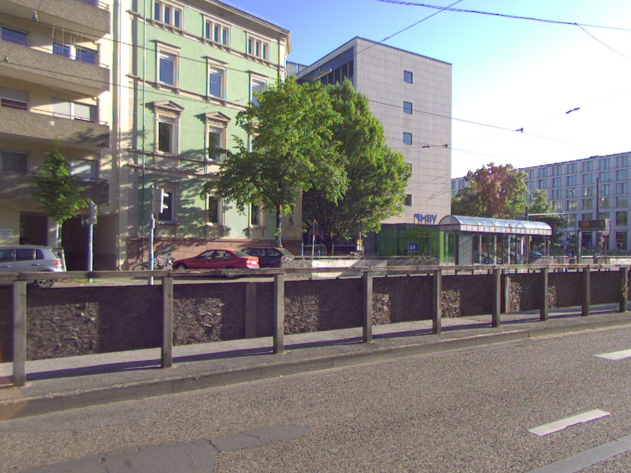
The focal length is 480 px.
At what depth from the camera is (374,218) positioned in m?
41.9

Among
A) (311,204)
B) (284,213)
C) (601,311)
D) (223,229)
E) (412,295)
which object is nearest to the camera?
(412,295)

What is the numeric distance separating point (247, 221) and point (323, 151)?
7.71 metres

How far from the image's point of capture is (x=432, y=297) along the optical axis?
24.9ft

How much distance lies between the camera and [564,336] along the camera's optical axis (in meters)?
7.81

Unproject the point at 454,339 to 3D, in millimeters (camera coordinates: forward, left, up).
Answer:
(7102, -2055, -1469)

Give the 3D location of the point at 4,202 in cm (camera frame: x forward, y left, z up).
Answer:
(2164, 1435, 151)

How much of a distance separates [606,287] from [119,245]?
890 inches

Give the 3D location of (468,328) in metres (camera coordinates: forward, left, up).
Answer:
(7.68, -2.45, -1.42)

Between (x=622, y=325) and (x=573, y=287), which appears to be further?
(x=573, y=287)

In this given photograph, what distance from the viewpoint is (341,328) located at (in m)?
7.55

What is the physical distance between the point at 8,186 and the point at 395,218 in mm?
39082

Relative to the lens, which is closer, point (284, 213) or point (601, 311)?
point (601, 311)

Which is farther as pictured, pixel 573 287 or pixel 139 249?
pixel 139 249

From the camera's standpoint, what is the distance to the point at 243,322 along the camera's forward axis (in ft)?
19.3

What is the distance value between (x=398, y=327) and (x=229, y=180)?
17.7m

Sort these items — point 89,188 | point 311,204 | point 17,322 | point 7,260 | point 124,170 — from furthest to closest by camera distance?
point 311,204 > point 124,170 > point 89,188 > point 7,260 > point 17,322

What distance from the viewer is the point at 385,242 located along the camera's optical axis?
5259 cm

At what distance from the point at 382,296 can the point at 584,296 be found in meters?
5.57

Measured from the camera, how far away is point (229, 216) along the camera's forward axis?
1210 inches

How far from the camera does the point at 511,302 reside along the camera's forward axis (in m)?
8.74

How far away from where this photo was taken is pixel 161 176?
2740 centimetres

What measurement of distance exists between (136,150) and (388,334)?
75.1 ft
